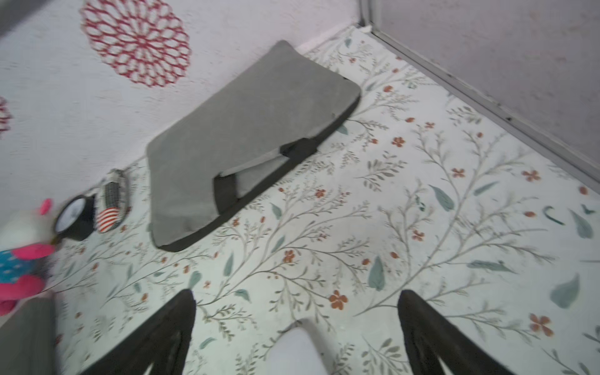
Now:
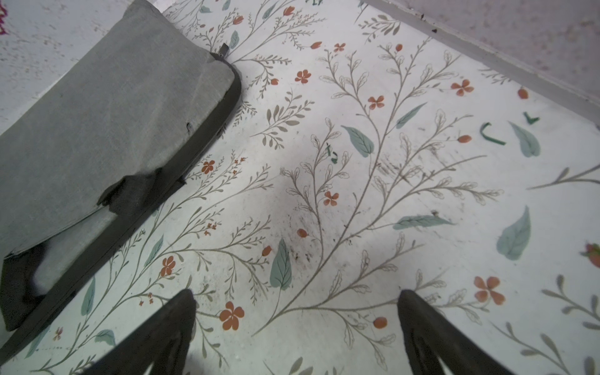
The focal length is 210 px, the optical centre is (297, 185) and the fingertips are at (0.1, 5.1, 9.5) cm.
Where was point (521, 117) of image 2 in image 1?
[580, 208]
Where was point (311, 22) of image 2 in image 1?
[406, 101]
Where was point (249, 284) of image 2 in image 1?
[351, 281]
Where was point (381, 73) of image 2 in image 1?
[464, 152]
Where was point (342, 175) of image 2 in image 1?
[427, 220]
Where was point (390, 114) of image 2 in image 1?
[469, 184]
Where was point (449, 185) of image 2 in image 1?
[514, 245]
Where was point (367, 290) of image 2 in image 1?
[443, 304]
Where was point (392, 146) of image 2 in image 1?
[469, 207]
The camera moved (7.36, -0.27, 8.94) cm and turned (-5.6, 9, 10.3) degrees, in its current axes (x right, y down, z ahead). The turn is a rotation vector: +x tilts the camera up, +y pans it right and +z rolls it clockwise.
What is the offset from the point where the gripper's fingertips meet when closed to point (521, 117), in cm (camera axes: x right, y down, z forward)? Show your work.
Match in image 1: (580, 208)
Lens distortion: small, but non-square pixels can throw off triangulation
Depth ≈ 14.2 cm
Right of the camera ≈ 15.2 cm
Down from the camera ≈ -4.2 cm
Offset = (right, down, depth) - fingertips = (15.2, -4.2, 14.2) - (0.1, 5.1, 9.5) = (15.1, -9.3, 4.7) cm
Between the fingers? no
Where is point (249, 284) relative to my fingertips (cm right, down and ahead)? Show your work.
Match in image 1: (351, 281)
Lens distortion: small
With the camera's turn undone = (351, 281) rotated by (5.6, -9, -10.3) degrees = (329, 247)
Shift in x = 329 - 249 = 80 px
Pixels from centre = 329 - 297 = 32 px
Depth = (focal length * move right - pixels from centre * move ahead) / shift = (210 * 7.36 - 32 * 8.94) / 80 = (1545.6 - 286.08) / 80 = 1259.52 / 80 = 15.7 cm
Right of the camera ≈ -3.6 cm
Down from the camera ≈ 7.0 cm
Offset = (right, down, depth) - fingertips = (-3.6, 7.0, 15.7) - (0.1, 5.1, 9.5) = (-3.7, 1.9, 6.2) cm
Between the fingers? no
